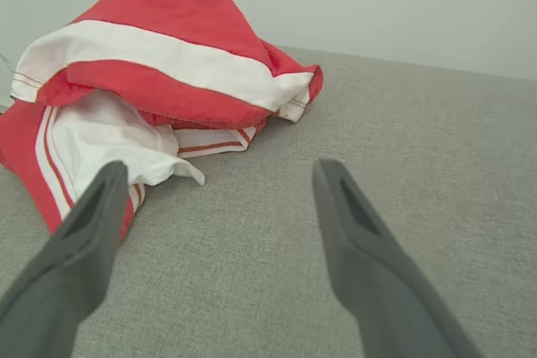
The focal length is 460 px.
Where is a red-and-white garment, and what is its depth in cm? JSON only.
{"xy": [153, 86], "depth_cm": 29.0}
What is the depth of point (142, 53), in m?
0.303
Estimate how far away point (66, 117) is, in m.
0.313
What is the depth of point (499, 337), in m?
0.224
